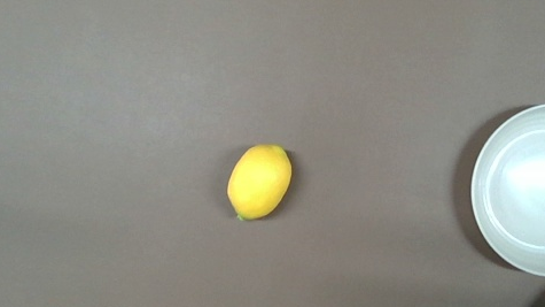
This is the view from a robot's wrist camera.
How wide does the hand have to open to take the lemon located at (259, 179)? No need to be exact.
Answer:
6 centimetres.
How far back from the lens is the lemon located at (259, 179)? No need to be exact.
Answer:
47 centimetres.
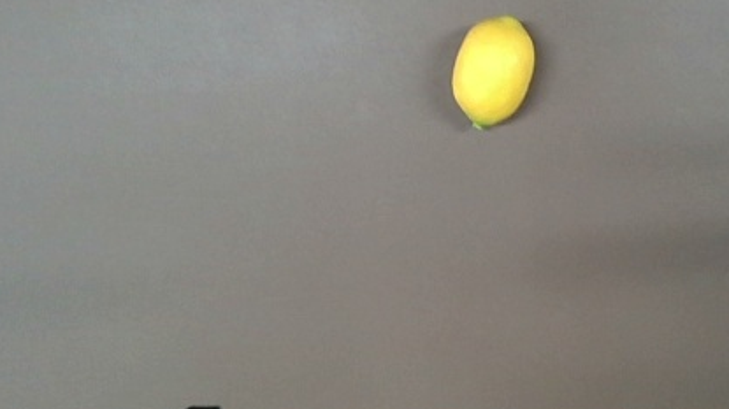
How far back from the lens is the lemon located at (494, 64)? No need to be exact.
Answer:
52 centimetres.
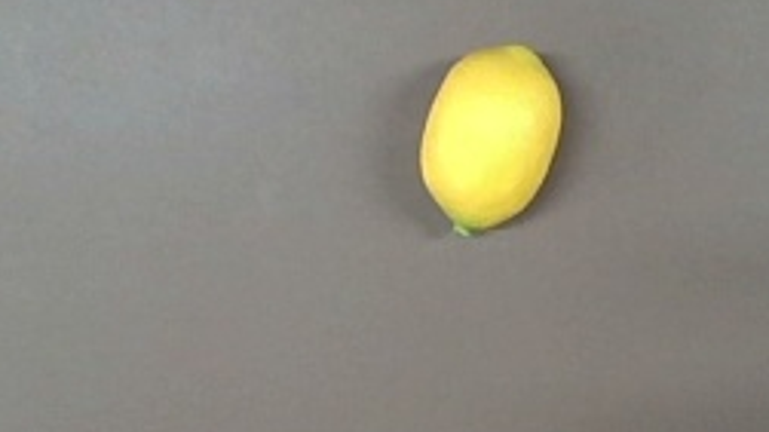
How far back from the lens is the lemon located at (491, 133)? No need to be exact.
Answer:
54 centimetres.
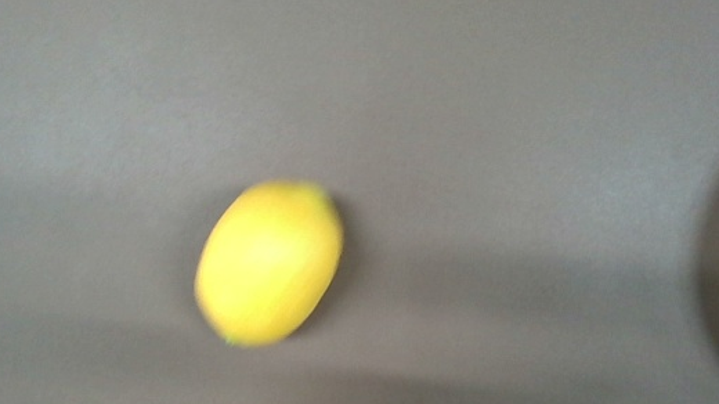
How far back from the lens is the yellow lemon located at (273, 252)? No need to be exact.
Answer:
24 centimetres.
